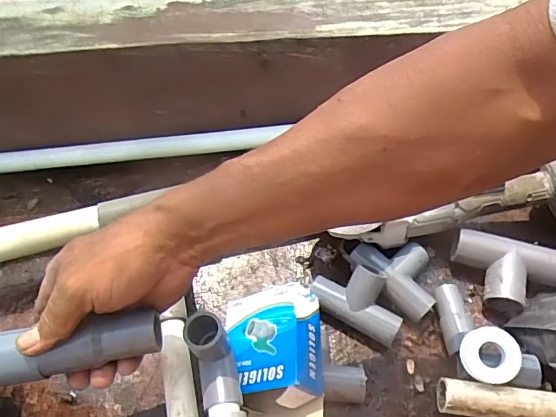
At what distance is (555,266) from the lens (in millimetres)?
507

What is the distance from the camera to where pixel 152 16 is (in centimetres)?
51.9

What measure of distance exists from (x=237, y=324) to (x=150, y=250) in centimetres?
19.2

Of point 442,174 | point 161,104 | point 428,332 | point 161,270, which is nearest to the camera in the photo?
point 442,174

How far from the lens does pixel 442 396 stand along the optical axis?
1.516ft

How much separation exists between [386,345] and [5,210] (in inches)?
19.83

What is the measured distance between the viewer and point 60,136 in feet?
2.000

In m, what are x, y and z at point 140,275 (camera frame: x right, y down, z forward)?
(-0.092, 0.045, 0.307)

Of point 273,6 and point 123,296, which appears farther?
point 273,6

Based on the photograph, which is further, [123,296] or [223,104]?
[223,104]

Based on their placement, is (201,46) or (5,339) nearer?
(5,339)

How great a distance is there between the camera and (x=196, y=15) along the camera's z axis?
0.525m

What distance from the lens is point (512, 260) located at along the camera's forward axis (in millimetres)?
499

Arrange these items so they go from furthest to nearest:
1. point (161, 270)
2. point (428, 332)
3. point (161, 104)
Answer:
1. point (161, 104)
2. point (428, 332)
3. point (161, 270)

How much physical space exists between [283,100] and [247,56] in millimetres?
79

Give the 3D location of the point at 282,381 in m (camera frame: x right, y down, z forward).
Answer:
(0.004, 0.153, 0.410)

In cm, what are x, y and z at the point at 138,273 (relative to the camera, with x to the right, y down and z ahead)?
(-9.2, 4.3, 30.6)

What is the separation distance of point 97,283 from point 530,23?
0.295 metres

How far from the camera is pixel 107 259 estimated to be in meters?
0.299

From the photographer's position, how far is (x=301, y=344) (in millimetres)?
425

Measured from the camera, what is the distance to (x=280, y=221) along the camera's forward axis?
316 mm

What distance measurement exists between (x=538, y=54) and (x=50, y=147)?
0.568 meters

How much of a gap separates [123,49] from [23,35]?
112mm
